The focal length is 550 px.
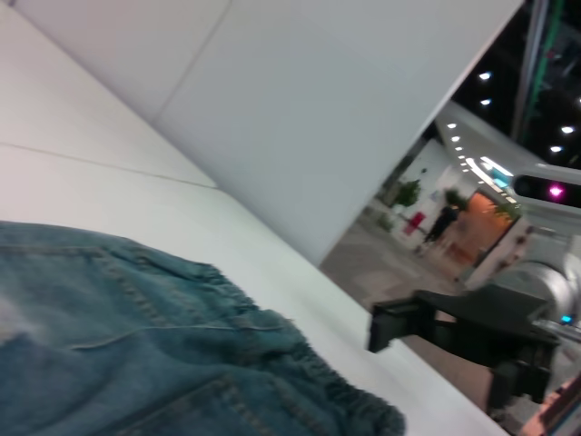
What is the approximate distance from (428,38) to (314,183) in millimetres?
273

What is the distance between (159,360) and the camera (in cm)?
30.0

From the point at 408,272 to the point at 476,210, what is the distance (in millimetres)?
776

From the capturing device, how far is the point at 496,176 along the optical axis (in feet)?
15.493

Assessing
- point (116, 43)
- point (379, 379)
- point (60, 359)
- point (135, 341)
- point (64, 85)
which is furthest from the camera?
point (116, 43)

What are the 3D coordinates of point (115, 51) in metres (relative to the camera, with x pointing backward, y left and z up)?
(-1.007, 0.304, 0.307)

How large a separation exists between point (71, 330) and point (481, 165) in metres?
4.808

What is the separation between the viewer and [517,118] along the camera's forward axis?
17.109 feet

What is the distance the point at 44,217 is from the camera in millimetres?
428

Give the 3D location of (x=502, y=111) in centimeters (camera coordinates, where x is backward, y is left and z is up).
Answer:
(-526.0, -205.8, 103.7)

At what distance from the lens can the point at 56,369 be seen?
249 mm

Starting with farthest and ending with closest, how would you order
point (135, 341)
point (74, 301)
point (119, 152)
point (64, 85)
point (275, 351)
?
point (64, 85), point (119, 152), point (275, 351), point (74, 301), point (135, 341)

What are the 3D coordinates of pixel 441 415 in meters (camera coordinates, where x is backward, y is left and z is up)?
(-0.624, -0.176, -0.218)

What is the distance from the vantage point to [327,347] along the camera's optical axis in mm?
579

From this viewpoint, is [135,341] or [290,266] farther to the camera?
[290,266]

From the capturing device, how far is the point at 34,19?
106.3cm

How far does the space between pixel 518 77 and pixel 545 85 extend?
0.245 meters

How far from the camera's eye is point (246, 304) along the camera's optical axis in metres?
0.490

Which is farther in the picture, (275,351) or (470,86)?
(470,86)

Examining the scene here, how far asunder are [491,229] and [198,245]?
4423 mm

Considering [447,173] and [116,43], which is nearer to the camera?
[116,43]

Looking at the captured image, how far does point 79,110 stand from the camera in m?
0.758

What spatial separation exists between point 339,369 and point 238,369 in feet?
0.620
